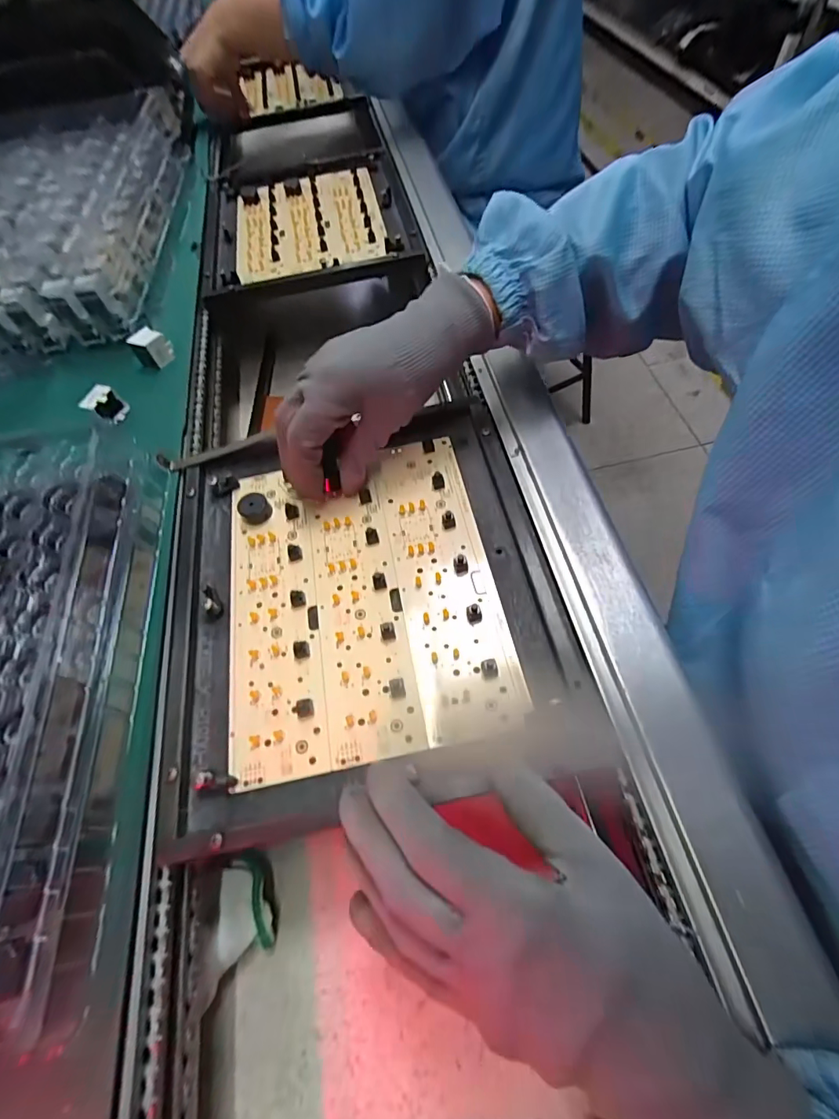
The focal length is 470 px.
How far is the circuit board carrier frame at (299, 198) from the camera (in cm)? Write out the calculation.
Edges: (204, 274), (425, 247)
Actual size ≈ 26.4 cm
Size in the image = √((425 − 204)² + (274 − 247)²) = 223 px
Depth = focal length × actual size ÷ size in the image = 470 × 26.4 ÷ 223 = 55.6 cm
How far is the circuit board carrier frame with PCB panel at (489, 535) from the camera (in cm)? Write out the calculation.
Edges: (158, 839), (616, 742)
Actual size ≈ 30.1 cm
Size in the image = √((616 − 158)² + (839 − 742)²) = 468 px
Depth = focal length × actual size ÷ size in the image = 470 × 30.1 ÷ 468 = 30.2 cm
